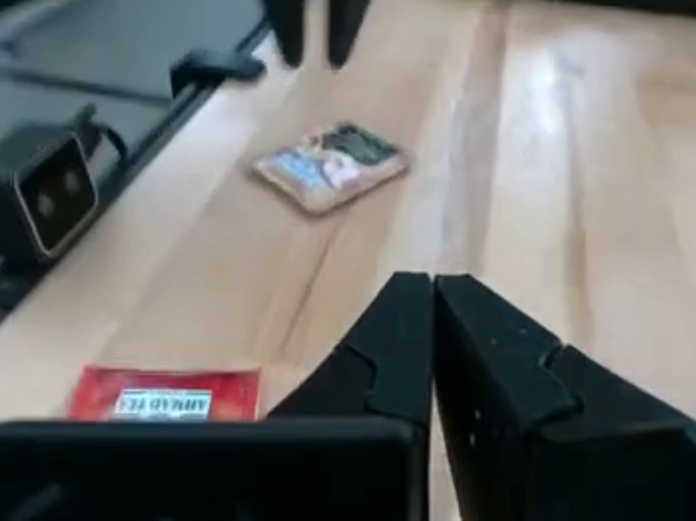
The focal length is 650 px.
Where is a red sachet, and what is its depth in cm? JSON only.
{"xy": [120, 394], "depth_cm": 22.5}
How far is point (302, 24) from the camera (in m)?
0.310
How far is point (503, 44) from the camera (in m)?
0.505
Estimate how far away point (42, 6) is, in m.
2.694
